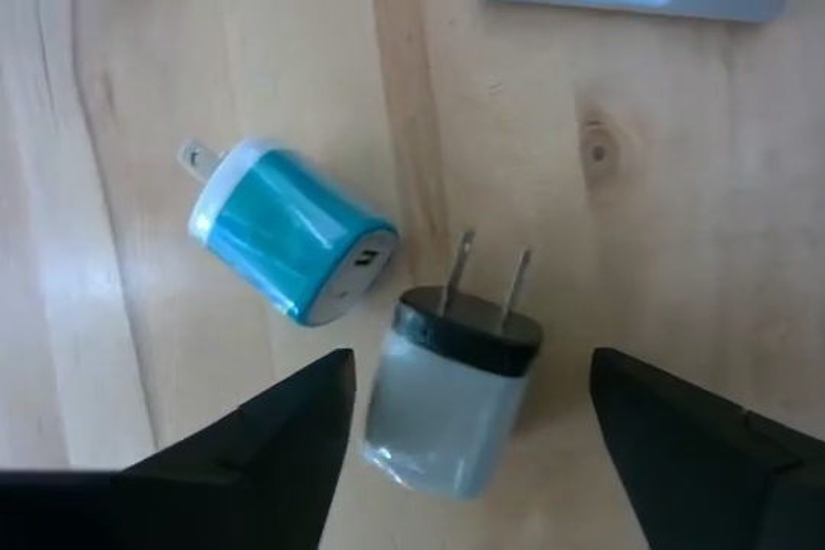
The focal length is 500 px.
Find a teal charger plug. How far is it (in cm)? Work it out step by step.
Pixel: (303, 242)
Opposite edges: (236, 271), (313, 166)
Size in pixels = √((313 − 236)² + (271 − 166)²) = 130 px
Actual size ≈ 2.7 cm
Depth = focal length × actual size ÷ size in pixels = 500 × 2.7 ÷ 130 = 10.4 cm
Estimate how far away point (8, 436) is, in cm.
16.8
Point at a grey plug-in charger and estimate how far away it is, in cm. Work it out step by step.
Pixel: (460, 342)
Opposite edges: (385, 340), (524, 387)
Size in pixels = √((524 − 385)² + (387 − 340)²) = 147 px
Actual size ≈ 2.7 cm
Depth = focal length × actual size ÷ size in pixels = 500 × 2.7 ÷ 147 = 9.2 cm
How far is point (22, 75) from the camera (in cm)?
15.3
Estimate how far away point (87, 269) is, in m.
0.150
